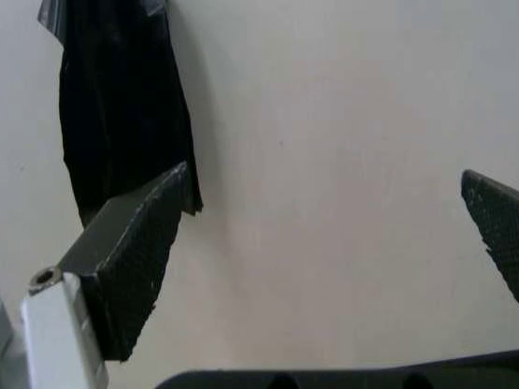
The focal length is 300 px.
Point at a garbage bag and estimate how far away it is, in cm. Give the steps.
Pixel: (126, 131)
Edge pixels: (60, 87), (177, 69)
Size in pixels = √((177 - 60)² + (87 - 69)²) = 118 px
Physical size ≈ 17.1 cm
Distance = focal length × physical size / size in pixels = 300 × 17.1 / 118 = 43.5 cm
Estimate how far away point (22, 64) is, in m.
0.514
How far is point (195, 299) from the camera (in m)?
0.604
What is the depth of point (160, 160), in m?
0.482
